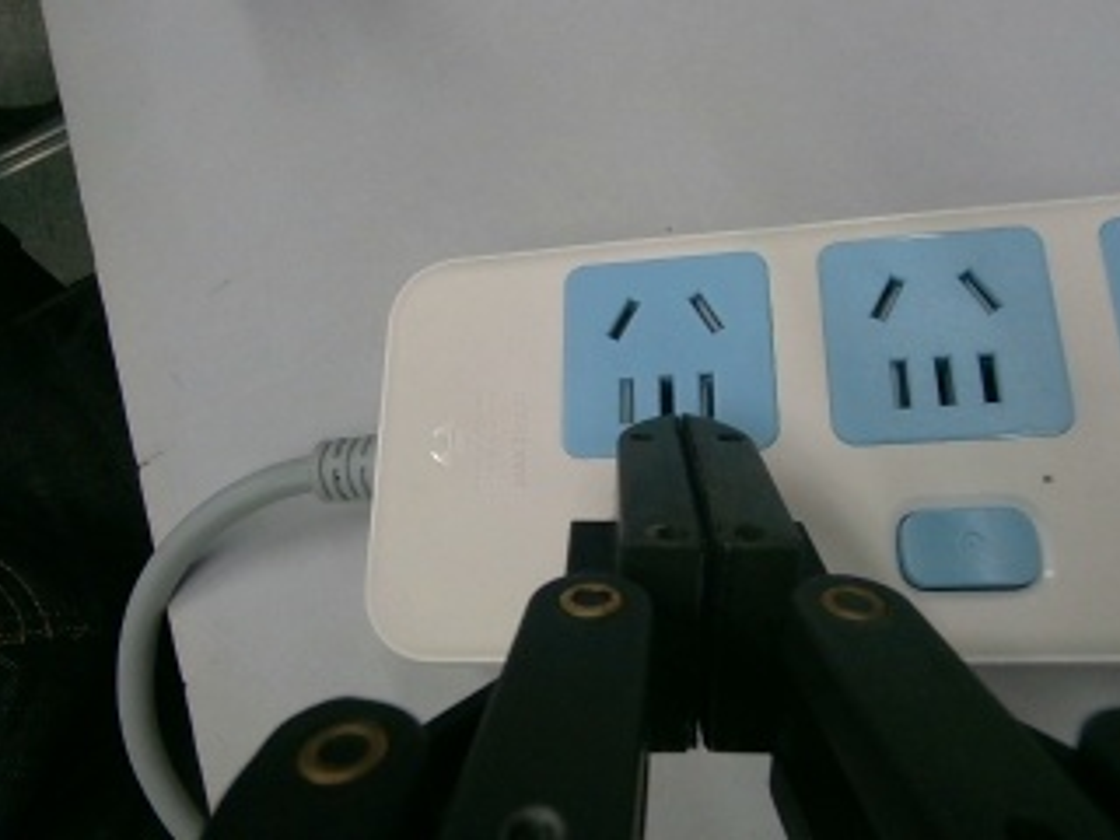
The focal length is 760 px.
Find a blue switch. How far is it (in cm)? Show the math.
Location: (971, 547)
Opposite edges: (901, 549), (1037, 549)
Apparent size = 1037 - 901 = 136 px
Physical size ≈ 1.8 cm
Depth = focal length × physical size / apparent size = 760 × 1.8 / 136 = 10.1 cm
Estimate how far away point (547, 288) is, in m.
0.133
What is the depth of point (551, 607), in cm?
6.8
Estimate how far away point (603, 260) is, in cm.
13.2
